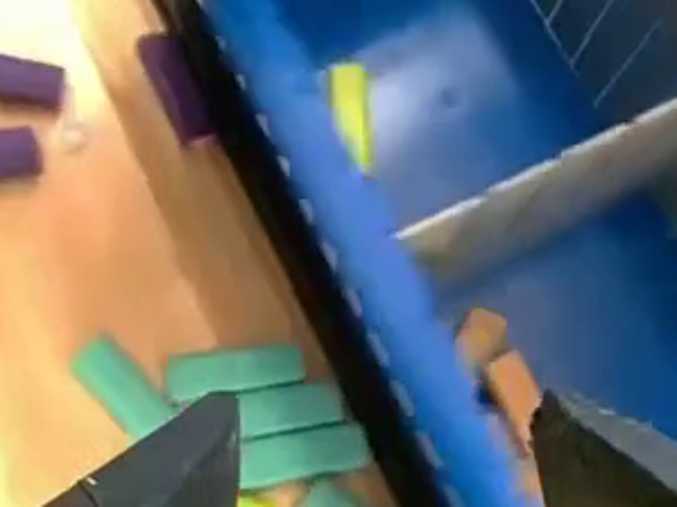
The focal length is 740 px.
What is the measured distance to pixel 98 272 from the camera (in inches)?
13.09

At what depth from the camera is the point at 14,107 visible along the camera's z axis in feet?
1.130

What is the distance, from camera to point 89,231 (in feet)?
1.110

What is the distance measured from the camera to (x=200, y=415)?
0.093 metres

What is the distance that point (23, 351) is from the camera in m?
0.311

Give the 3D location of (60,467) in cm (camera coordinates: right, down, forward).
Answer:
(-11.7, 9.0, 29.9)

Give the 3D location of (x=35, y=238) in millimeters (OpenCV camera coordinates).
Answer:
(-137, -6, 329)

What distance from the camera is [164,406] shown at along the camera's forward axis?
306 mm

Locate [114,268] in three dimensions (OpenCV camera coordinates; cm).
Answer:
(-10.3, 0.7, 33.6)

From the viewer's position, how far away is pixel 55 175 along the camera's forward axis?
13.49 inches

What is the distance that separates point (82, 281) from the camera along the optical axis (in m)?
0.329

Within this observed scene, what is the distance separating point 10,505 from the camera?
289 millimetres
